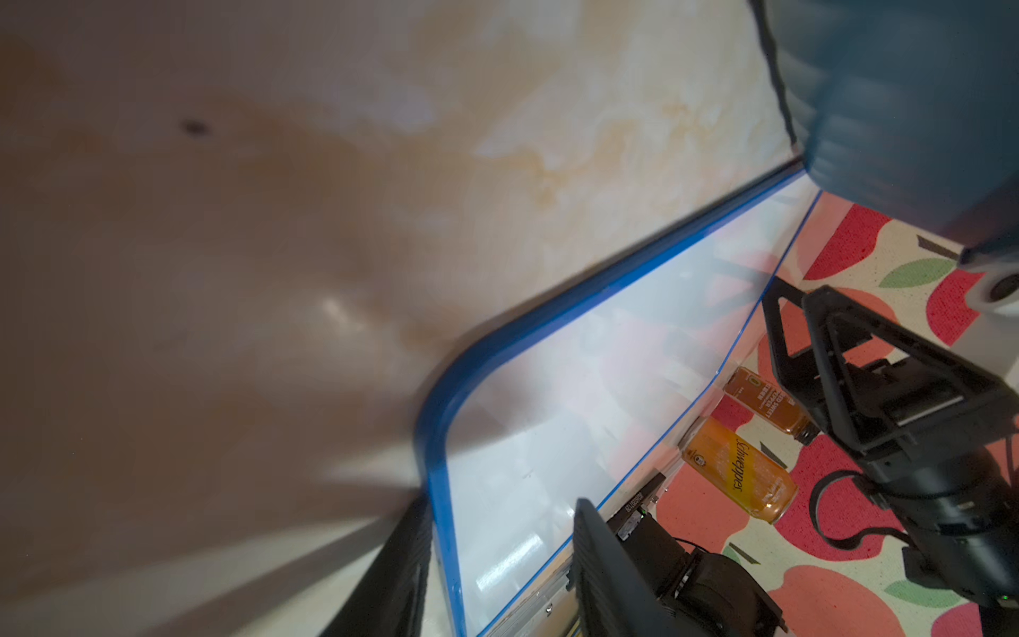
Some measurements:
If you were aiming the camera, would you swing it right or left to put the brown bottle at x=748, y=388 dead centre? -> right
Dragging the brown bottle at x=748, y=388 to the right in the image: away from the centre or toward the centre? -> away from the centre
